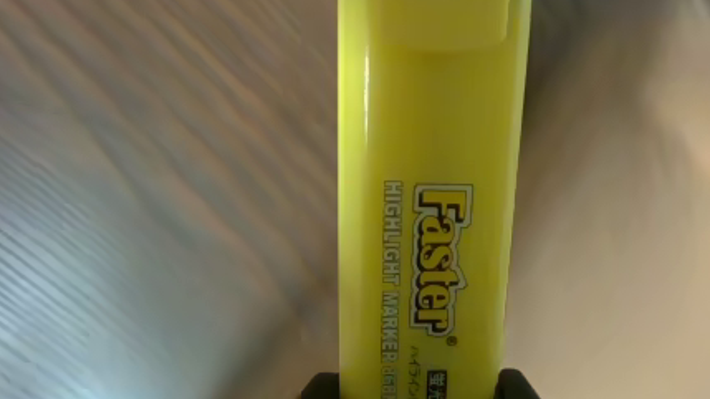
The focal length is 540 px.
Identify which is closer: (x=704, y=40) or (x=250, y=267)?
(x=250, y=267)

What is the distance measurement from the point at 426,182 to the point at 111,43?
20.2 centimetres

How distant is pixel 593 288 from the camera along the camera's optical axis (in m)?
0.282

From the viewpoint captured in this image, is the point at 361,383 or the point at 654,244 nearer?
the point at 361,383

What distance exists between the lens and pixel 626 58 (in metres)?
0.275

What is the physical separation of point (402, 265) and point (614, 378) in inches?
10.83

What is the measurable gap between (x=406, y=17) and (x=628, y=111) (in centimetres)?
25.5

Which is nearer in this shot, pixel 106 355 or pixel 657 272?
pixel 106 355

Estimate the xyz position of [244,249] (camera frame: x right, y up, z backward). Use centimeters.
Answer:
(-4.9, -2.2, -24.6)

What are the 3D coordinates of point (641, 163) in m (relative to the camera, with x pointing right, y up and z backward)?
(0.158, 0.020, -0.282)

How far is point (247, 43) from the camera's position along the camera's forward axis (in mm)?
240

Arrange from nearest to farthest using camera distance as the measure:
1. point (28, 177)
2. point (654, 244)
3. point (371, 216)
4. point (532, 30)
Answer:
1. point (371, 216)
2. point (28, 177)
3. point (532, 30)
4. point (654, 244)

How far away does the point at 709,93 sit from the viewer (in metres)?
0.287

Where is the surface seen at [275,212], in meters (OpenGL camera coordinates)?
(-0.035, -0.006, -0.247)

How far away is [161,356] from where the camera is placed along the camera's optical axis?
243mm

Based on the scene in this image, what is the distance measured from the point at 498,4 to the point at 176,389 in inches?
9.09

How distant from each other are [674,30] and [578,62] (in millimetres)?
64

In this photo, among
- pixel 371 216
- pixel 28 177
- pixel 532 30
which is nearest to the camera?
pixel 371 216

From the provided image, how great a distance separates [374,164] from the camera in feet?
0.231

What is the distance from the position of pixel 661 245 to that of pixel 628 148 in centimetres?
6.1

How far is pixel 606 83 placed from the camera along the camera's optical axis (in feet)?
0.899

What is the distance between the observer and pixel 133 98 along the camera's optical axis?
0.766ft

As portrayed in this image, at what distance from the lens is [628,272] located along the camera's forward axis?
0.285m
